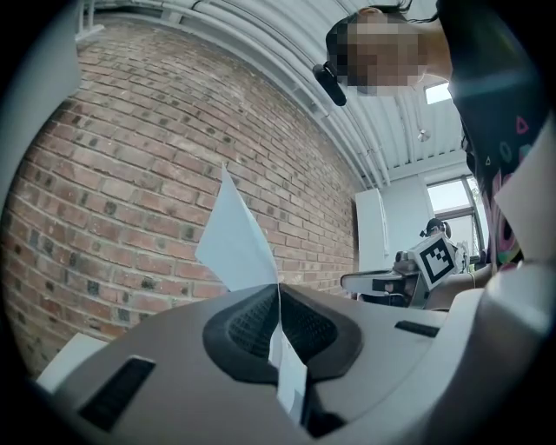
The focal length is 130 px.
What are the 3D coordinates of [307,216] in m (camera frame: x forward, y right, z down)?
(0.820, 0.199, -0.027)

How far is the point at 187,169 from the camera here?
0.397 meters

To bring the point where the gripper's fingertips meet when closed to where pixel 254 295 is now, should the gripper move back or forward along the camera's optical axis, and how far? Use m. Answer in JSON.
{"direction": "back", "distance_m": 0.028}

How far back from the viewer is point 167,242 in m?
0.333

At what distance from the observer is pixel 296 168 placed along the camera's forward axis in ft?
2.708

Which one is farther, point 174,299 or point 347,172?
point 347,172

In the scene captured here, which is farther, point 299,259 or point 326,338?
point 299,259

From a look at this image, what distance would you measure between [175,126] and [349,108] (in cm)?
176.4

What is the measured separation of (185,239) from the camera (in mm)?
371

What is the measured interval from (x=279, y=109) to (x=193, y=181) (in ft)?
2.949

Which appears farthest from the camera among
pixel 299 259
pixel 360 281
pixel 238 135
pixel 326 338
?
pixel 299 259

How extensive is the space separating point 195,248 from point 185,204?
148mm

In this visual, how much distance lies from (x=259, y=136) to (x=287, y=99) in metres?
0.774

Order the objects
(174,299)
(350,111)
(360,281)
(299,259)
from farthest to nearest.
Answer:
(350,111) > (299,259) > (174,299) > (360,281)

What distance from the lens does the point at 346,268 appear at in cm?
113.4

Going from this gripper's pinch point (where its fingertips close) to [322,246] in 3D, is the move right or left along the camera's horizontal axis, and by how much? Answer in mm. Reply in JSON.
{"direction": "right", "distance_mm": 318}

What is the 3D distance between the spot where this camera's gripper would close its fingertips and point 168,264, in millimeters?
408

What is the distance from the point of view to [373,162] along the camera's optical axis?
5.774 ft

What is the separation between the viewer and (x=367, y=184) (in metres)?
2.348

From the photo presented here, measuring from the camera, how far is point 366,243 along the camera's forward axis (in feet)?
3.953

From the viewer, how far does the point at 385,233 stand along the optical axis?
1.164m

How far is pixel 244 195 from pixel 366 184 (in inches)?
108.70

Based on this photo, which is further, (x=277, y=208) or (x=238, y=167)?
(x=277, y=208)

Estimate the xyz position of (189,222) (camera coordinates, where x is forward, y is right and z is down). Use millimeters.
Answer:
(388, -287, 3)

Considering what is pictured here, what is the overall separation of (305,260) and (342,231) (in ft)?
2.099

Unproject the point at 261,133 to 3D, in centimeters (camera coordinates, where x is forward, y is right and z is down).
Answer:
(66.2, -8.8, -49.9)

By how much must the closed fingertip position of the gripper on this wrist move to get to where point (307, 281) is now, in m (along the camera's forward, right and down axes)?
(0.623, 0.179, 0.307)
